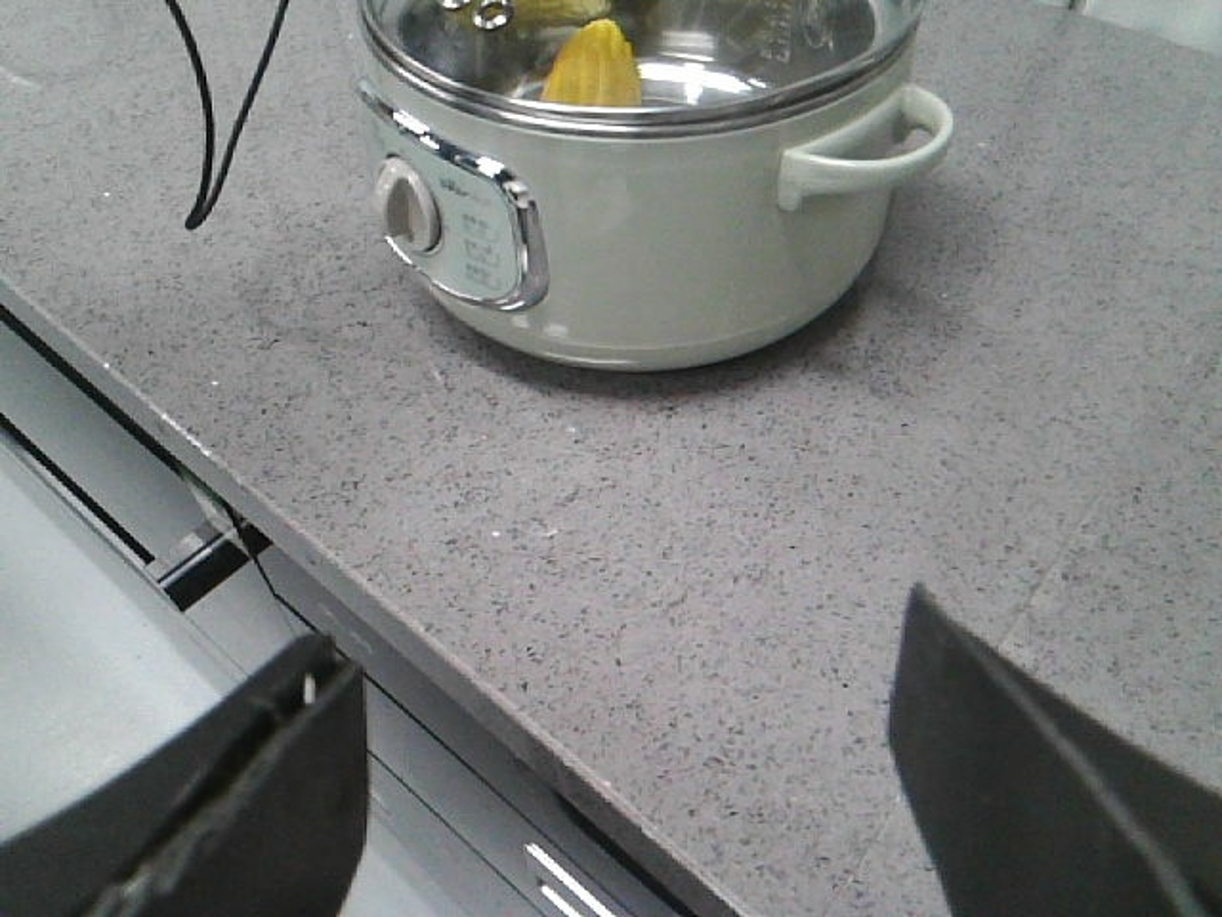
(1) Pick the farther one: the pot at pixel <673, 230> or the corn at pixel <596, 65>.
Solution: The corn.
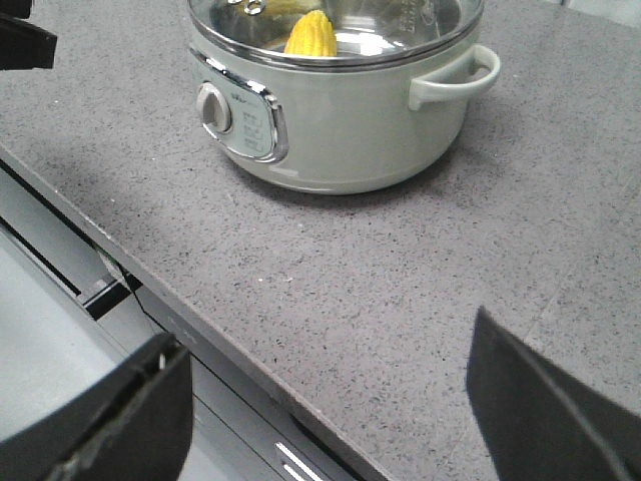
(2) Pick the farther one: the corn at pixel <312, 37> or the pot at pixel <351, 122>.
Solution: The corn.
